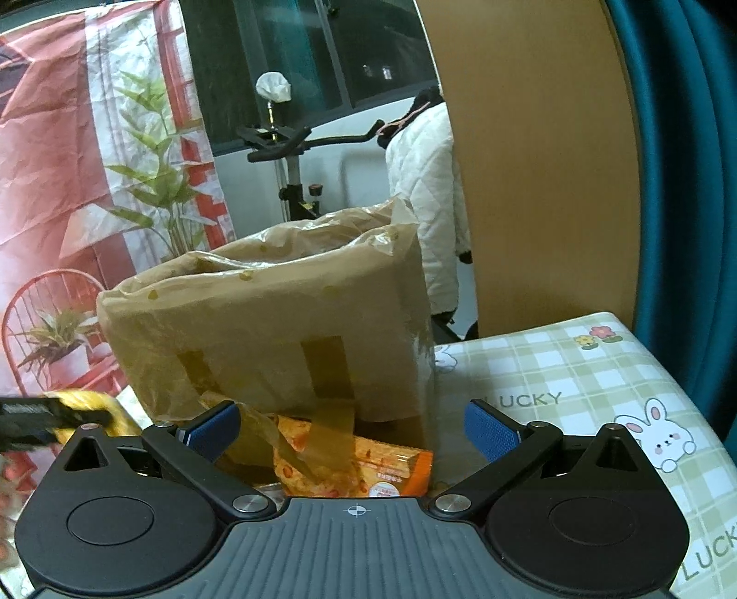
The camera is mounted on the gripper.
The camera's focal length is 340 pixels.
* **the green checked cloth at (576, 383) vs the orange snack packet at (369, 470) nearer:** the orange snack packet
* **the spot at (491, 277) or the cardboard box at (277, 323) farther away:** the spot at (491, 277)
* **the spot at (167, 332) distance to camera:** 24.6 cm
* **the spot at (424, 220) camera distance:** 74.5 cm
